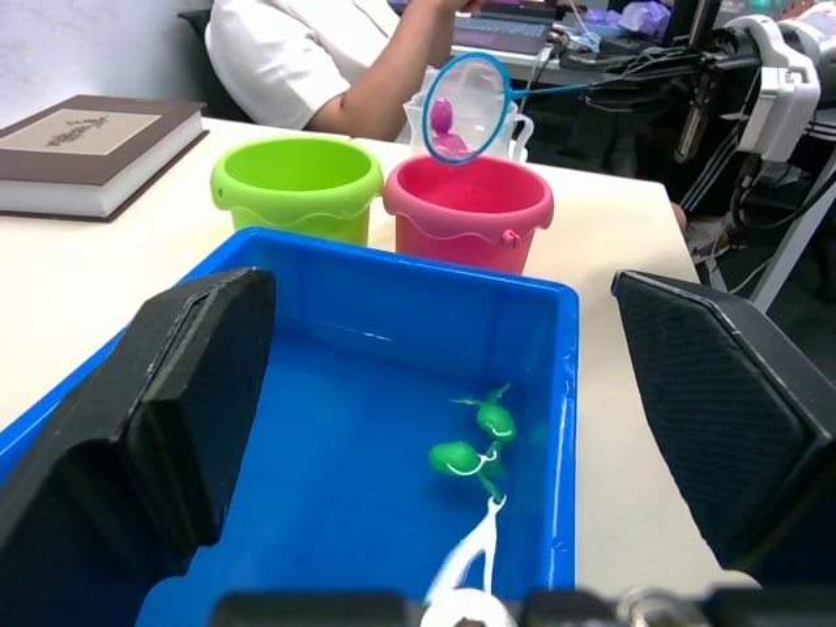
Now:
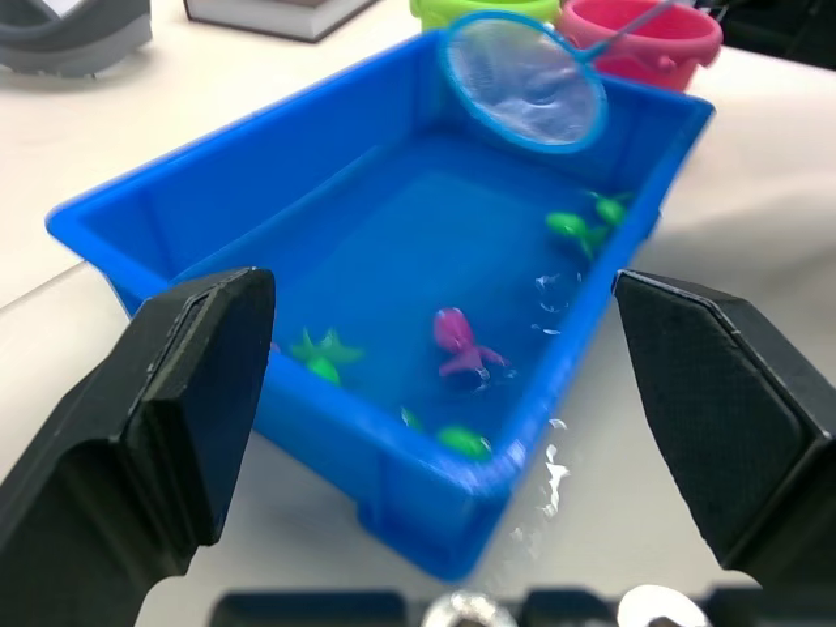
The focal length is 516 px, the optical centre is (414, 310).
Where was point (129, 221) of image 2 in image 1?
out of view
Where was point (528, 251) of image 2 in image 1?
[413, 500]
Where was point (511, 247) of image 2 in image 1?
[391, 499]
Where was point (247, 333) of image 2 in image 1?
on the gripper
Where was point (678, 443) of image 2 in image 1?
on the gripper
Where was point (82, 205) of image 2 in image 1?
out of view
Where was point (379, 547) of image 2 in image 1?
out of view
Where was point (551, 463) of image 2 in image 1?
out of view
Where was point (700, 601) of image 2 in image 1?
on the gripper
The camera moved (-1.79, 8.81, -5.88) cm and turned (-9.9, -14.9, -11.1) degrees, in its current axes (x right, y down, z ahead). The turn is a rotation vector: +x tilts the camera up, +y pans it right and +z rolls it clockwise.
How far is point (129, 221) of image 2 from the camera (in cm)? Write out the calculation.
In image 1: out of view, so can't triangulate
Depth by eye ~ 21.9 cm
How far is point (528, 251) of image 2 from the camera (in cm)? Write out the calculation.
In image 1: (413, 500)
Lens distortion: small
Without the rotation = (413, 500) rotated by (9.9, 14.9, 11.1) degrees = (519, 417)
Shift in y = 417 - 251 = 166 px
Pixels from centre = 417 - 310 = 107 px
Depth = (focal length * move down - pixels from centre * move ahead) / shift = (516 * 8.81 - 107 * (-5.88)) / 166 = (4545.96 - (-629.16)) / 166 = 5175.12 / 166 = 31.2 cm
